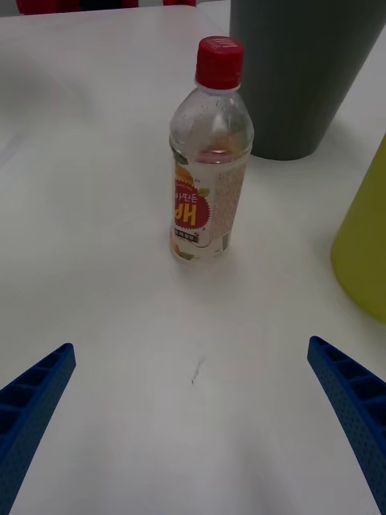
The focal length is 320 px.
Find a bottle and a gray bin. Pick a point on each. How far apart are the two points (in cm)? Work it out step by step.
Bottle: pixel (207, 157), depth: about 23.8 cm
Gray bin: pixel (298, 72), depth: about 35.9 cm
Difference across the image: about 17.7 cm
Depth difference = 35.9 - 23.8 = 12.1 cm
Total distance = sqrt(difference across the image^2 + depth difference^2) = sqrt(17.7^2 + 12.1^2) = 21.4 cm
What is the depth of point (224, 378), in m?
0.28
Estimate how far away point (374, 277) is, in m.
0.29
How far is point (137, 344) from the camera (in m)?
0.29
